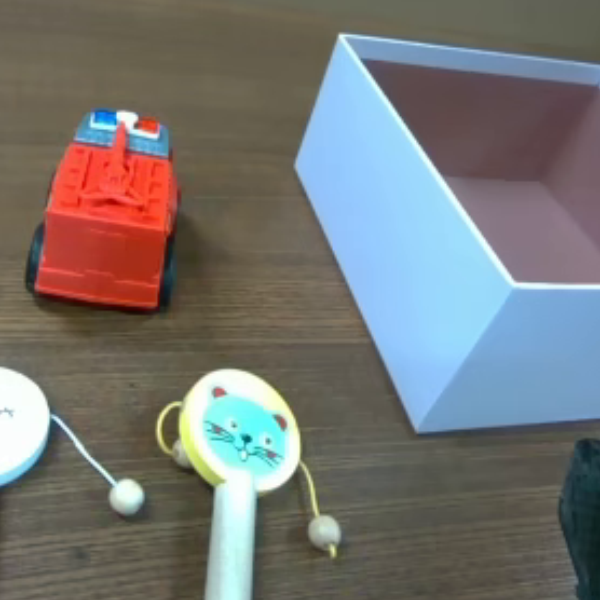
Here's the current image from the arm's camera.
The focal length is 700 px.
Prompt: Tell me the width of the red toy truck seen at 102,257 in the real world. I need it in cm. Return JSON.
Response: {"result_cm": 5.0}

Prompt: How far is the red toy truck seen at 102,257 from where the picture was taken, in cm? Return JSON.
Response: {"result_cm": 28.0}

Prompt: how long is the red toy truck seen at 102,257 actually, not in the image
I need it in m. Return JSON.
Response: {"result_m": 0.082}

